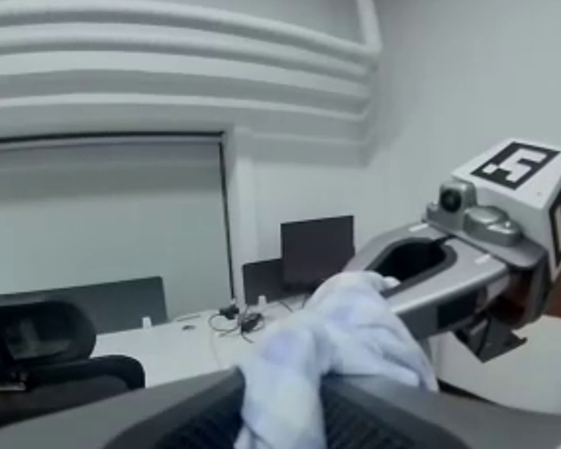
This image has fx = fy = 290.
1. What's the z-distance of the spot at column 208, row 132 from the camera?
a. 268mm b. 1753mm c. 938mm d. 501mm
b
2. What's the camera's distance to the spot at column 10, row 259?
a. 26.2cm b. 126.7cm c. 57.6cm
b
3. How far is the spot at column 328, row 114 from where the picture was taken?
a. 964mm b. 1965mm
b
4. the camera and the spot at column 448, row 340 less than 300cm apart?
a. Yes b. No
a
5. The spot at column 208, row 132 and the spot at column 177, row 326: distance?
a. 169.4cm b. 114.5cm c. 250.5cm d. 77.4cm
b
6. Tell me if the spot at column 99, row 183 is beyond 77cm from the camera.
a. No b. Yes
b
